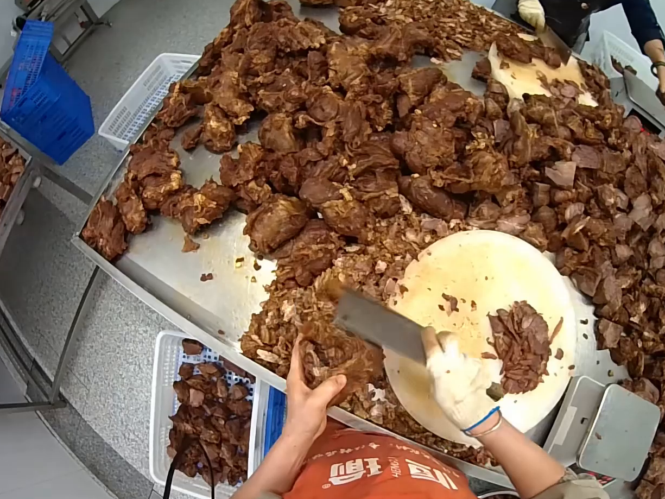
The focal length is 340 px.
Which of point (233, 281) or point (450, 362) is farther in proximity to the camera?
point (233, 281)

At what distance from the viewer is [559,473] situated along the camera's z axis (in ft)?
0.918

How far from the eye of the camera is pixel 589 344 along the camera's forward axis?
584mm

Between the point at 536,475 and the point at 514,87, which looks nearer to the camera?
the point at 536,475

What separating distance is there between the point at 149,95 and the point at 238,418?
1.808 meters

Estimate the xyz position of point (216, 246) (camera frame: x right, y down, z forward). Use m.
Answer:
(-0.255, -0.008, 0.706)

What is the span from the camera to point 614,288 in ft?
1.826

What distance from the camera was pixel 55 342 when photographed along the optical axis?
58.45 inches

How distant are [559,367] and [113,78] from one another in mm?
3252

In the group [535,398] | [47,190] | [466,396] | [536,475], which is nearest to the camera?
[536,475]

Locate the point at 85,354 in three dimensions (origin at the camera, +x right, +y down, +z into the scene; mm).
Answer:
(-1447, 575, 1489)

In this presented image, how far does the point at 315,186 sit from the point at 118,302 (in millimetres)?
1563

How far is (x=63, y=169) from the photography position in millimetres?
1881

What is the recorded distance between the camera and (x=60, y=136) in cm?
165.2

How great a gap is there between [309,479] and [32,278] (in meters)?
2.439

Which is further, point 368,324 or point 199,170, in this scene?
point 199,170

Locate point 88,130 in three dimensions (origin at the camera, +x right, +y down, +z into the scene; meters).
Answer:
(-1.990, -0.998, 2.069)

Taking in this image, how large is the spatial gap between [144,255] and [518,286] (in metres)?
0.848

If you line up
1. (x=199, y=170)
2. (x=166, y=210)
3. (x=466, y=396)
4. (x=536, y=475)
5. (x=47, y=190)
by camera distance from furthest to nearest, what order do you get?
(x=47, y=190)
(x=199, y=170)
(x=166, y=210)
(x=466, y=396)
(x=536, y=475)

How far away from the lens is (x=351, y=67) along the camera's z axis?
70.2cm

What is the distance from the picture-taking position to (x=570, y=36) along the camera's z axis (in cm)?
76.2

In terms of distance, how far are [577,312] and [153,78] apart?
2211 mm

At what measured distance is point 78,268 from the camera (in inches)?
65.70
